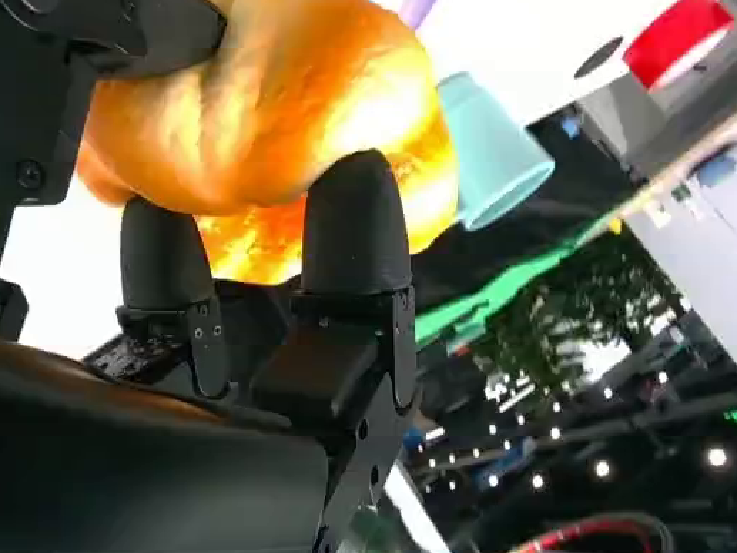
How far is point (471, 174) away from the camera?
0.41 metres

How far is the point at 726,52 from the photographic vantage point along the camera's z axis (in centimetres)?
187.2

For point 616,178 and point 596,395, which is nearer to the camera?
point 616,178

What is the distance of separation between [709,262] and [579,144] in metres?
1.72

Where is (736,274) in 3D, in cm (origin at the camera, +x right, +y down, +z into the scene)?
(150.4, -0.7, 236.5)

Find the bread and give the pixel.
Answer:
(264, 107)

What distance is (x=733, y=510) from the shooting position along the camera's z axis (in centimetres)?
425.6

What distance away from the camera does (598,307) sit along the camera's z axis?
429.5cm

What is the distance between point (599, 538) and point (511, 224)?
5354 mm

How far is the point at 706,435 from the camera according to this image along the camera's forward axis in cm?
495.0

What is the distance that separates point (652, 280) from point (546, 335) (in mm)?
836

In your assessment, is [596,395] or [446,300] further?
[596,395]

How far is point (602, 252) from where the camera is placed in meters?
4.20

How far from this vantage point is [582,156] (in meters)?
1.08

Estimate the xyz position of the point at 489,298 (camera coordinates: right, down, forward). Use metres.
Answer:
(0.240, 0.045, 1.130)

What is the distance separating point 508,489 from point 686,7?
558.8 cm

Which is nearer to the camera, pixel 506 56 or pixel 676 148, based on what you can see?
pixel 506 56

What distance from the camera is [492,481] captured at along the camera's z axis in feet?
18.30
